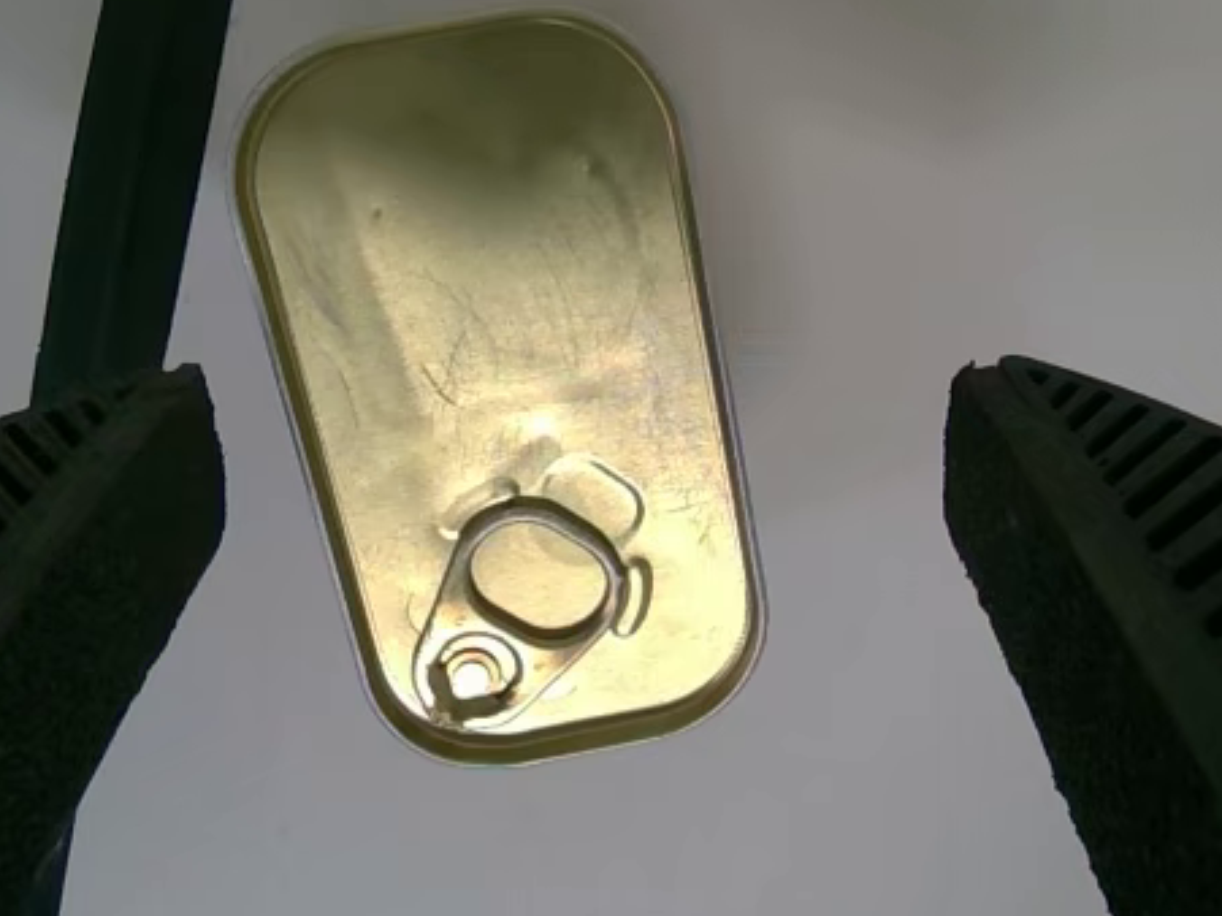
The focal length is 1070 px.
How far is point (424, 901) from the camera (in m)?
0.206
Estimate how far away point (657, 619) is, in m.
0.146
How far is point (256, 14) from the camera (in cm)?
16.7
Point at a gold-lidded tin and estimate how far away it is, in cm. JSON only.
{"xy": [461, 196], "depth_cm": 12.9}
